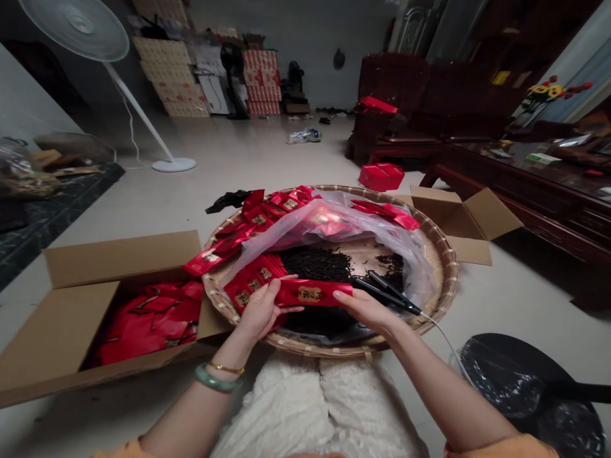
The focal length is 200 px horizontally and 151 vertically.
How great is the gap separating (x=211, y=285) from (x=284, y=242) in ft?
0.691

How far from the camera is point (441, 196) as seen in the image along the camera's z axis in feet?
3.531

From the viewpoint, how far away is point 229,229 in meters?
0.616

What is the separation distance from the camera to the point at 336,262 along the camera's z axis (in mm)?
514

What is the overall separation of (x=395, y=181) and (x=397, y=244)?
1.368m

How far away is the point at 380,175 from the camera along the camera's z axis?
1.513m

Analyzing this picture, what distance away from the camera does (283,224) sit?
0.444 metres

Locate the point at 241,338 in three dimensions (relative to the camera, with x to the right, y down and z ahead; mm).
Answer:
(-93, 214, 307)

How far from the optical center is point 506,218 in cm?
75.2

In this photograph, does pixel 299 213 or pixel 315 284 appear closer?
pixel 315 284

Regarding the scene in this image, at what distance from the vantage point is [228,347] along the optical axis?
0.995 feet

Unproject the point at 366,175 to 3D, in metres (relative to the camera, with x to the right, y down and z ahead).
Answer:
(0.509, -0.598, 1.605)

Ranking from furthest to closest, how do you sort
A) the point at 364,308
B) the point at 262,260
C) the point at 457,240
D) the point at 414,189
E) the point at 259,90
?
the point at 259,90 → the point at 414,189 → the point at 457,240 → the point at 262,260 → the point at 364,308

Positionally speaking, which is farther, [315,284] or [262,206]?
[262,206]

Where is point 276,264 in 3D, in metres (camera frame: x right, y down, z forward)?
(-0.071, 0.120, 0.522)

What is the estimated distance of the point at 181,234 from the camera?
2.252 ft

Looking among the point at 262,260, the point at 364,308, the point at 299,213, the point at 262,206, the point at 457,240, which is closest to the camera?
the point at 364,308

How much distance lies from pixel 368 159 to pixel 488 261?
1.520 metres

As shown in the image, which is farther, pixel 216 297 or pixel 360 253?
pixel 360 253

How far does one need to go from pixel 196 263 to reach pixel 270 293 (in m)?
0.269

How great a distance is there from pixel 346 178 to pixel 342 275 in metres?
1.490

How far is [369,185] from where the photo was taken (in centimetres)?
166.2

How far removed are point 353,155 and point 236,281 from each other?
2.069m
